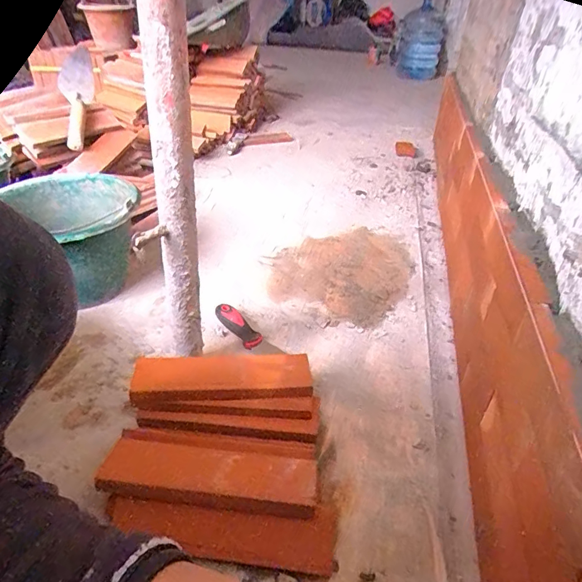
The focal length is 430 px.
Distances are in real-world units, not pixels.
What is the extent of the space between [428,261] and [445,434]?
47.3 centimetres

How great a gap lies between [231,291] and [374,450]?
426mm

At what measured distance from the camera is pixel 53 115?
109.7 centimetres

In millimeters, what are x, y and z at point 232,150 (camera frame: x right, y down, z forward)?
(-216, -518, 1591)

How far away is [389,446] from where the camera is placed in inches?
22.34

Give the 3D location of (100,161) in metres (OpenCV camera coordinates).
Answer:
(-0.483, -0.326, 1.094)

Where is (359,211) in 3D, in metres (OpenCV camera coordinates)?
(0.187, -0.218, 1.177)

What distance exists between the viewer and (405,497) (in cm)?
51.4

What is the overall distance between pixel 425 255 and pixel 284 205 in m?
0.455

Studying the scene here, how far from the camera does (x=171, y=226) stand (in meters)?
0.506

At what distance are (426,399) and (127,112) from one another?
1574 millimetres

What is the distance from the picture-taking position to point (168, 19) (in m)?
0.382

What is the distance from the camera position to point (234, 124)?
1701mm

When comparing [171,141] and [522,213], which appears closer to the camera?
[171,141]

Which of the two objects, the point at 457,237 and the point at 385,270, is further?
the point at 457,237

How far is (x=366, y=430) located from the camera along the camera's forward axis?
58.8 centimetres

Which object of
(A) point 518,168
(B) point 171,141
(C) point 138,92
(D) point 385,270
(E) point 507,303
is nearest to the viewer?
(B) point 171,141

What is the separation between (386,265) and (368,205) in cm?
33.3

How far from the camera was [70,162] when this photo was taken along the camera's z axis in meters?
1.087

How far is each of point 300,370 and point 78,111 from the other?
934mm

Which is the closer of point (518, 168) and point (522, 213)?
point (522, 213)

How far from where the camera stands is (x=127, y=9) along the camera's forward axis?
1.844 metres

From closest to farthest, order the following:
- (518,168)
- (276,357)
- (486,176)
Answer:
1. (276,357)
2. (518,168)
3. (486,176)
